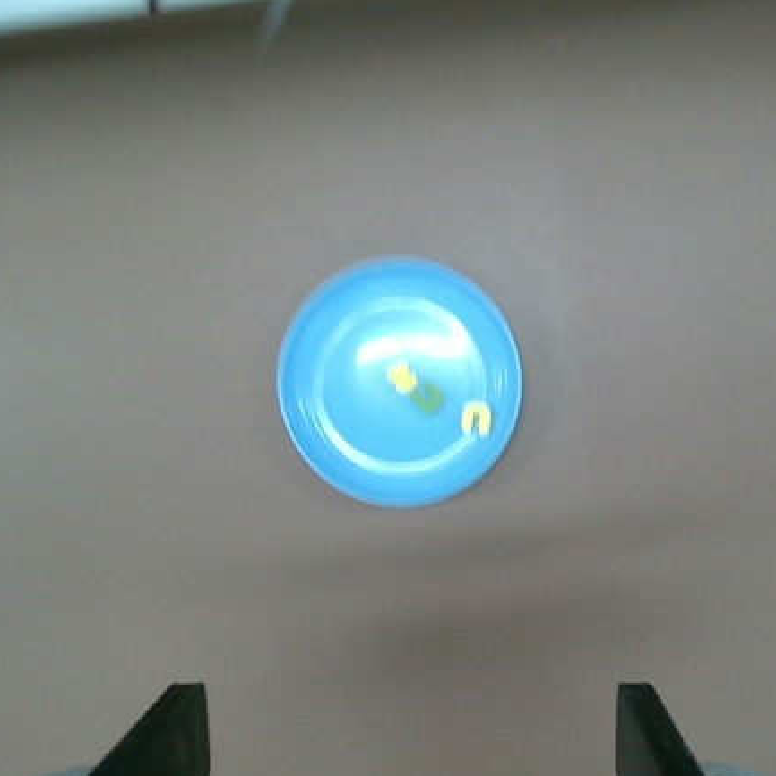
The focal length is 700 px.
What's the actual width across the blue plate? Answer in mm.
About 196 mm

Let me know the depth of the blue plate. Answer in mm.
About 575 mm

